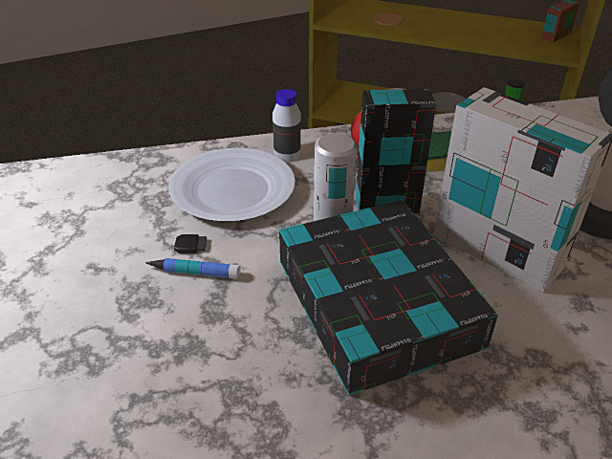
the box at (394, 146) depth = 79.5cm
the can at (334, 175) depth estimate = 76.2cm
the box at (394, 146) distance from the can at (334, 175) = 9.5cm
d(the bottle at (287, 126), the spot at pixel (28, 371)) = 48.6cm
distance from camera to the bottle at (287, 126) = 92.8cm
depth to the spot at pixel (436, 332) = 62.9cm
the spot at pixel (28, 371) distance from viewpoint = 66.2cm
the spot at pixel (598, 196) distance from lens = 82.0cm
